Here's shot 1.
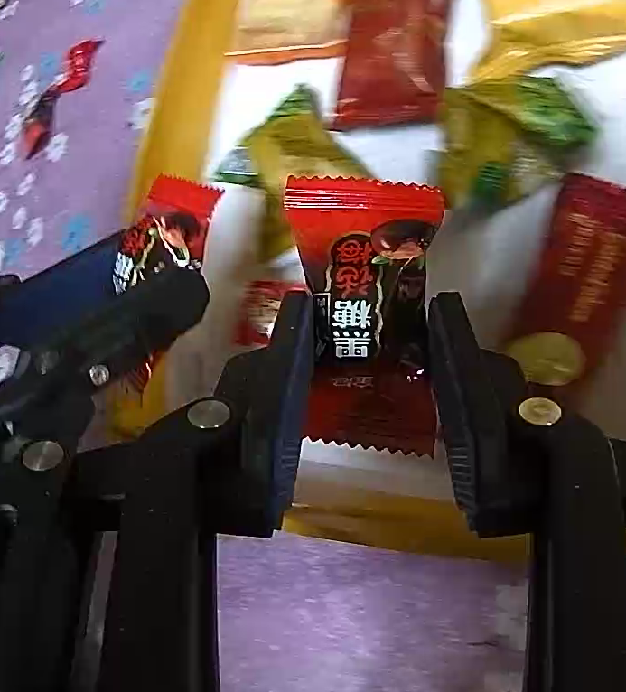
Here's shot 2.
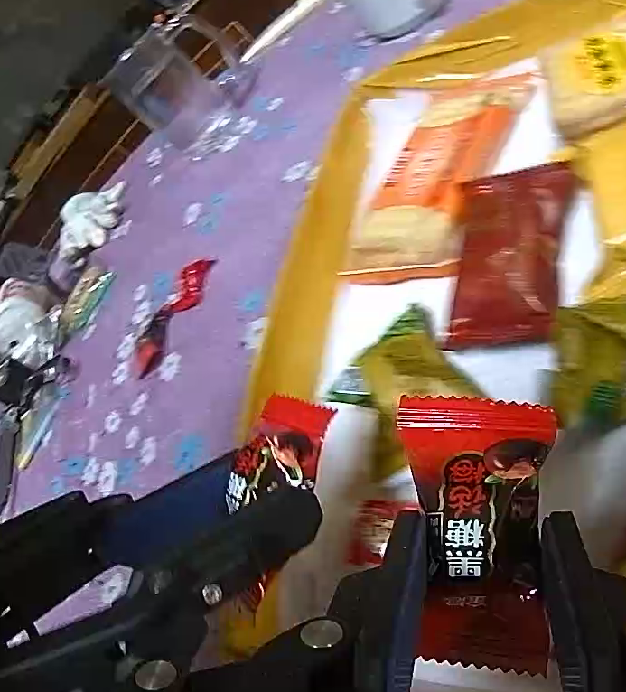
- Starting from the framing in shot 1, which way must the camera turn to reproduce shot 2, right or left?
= left
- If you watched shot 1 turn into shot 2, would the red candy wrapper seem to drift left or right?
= right
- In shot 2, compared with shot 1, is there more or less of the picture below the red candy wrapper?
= less
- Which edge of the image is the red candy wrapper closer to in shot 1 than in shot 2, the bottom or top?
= top
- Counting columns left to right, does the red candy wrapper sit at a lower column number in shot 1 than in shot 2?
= yes
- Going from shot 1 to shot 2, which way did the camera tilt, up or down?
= up
